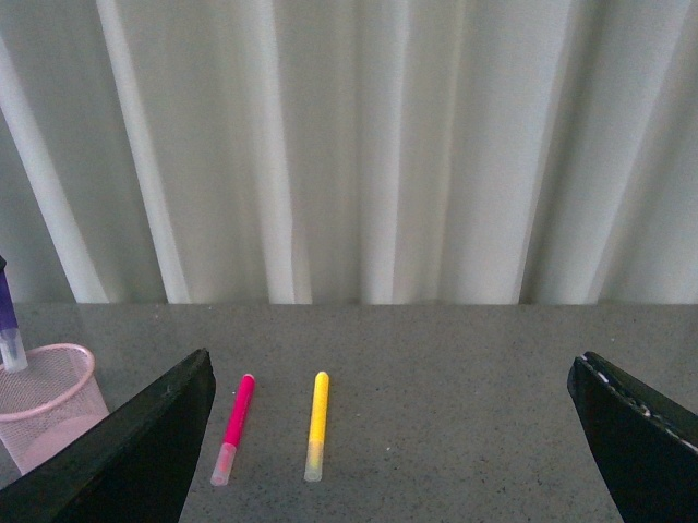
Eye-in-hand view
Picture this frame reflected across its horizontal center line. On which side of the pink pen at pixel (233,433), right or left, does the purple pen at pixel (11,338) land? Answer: Left
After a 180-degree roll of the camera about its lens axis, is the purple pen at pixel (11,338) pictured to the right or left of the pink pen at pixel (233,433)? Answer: Right
